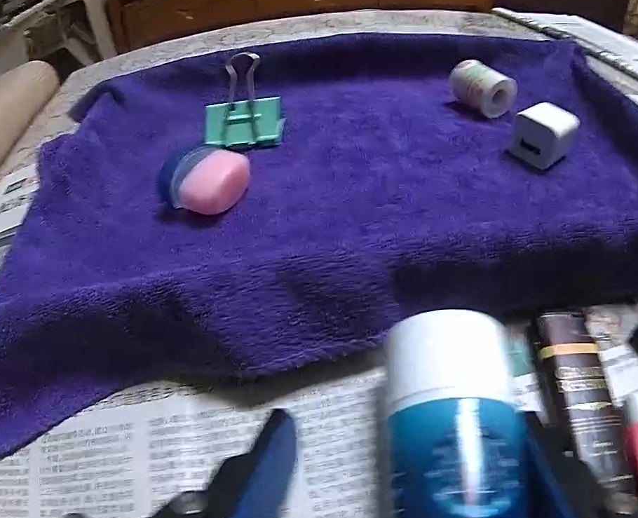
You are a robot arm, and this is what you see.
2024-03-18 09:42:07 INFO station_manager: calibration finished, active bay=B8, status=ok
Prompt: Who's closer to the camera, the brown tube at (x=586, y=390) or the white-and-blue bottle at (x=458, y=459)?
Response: the white-and-blue bottle

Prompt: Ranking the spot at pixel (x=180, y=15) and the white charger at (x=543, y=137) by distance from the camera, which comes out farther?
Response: the spot at pixel (x=180, y=15)

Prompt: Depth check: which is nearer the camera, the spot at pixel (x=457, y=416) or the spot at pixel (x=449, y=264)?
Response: the spot at pixel (x=457, y=416)

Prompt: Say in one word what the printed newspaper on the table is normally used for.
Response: reading

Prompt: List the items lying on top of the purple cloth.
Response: green binder clip, pink-and-blue rounded object, small white roll, white charger

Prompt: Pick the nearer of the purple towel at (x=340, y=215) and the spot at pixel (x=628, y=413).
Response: the spot at pixel (x=628, y=413)

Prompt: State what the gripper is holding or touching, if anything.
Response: A blue bottle with a white cap is between the gripper's dark fingers, but it isn't clear whether they are gripping it.

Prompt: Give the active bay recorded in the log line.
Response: B8

